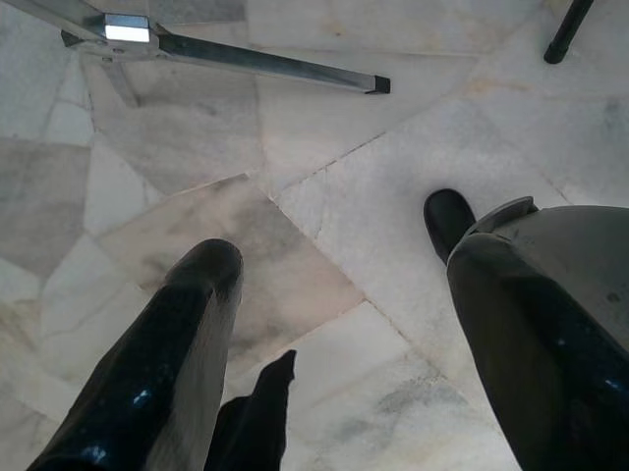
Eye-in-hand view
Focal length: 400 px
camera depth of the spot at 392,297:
64 centimetres.
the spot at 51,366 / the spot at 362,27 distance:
87 centimetres.
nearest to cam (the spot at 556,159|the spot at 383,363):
The spot at 556,159.
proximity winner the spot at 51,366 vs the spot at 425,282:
The spot at 425,282.
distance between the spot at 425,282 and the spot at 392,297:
6 centimetres.
